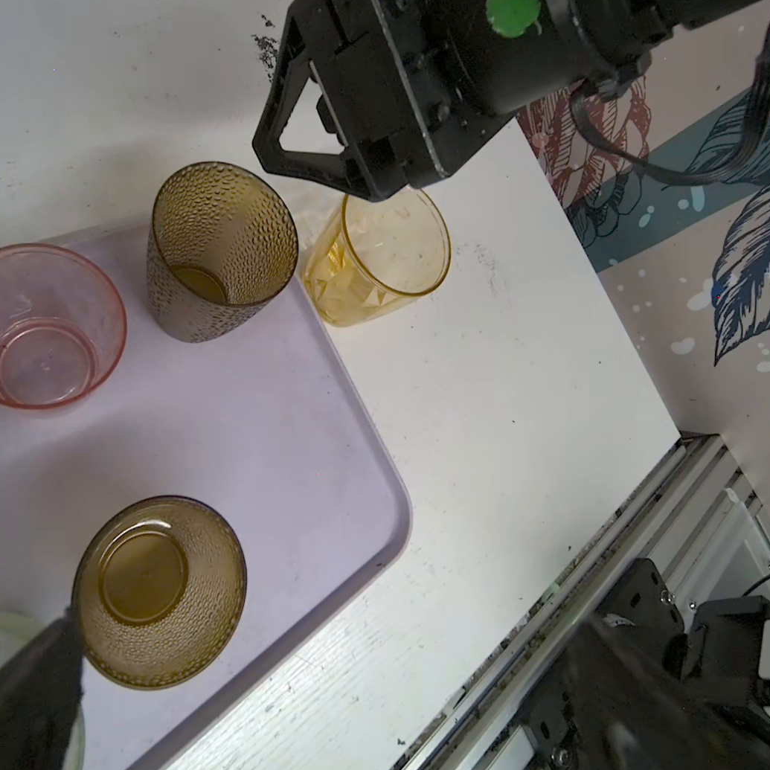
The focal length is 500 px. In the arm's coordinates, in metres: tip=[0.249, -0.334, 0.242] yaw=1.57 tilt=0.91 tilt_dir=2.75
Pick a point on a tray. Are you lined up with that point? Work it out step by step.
Tray: at (231, 420)
Spot straight below the gripper: (143, 585)
Error right in the image ≈ 0.045 m
Error up in the image ≈ 0.093 m
Image right, in the arm's axes = (cos(yaw), sin(yaw)) = (cos(1.57), sin(1.57)) = (0.001, 1.000)
Image up, in the arm's axes = (-sin(yaw), cos(yaw)) = (-1.000, 0.001)
Move = error right · image right + error up · image up = 0.045 · (0.001, 1.000) + 0.093 · (-1.000, 0.001) = (-0.093, 0.045) m
Goal = tip + move = (0.249, -0.334) + (-0.093, 0.045) = (0.156, -0.289) m
Distance to move = √((-0.093)² + 0.045²) = 0.103 m
Lined up (within 0.02 m)? 0.103 ≥ 0.02, so no
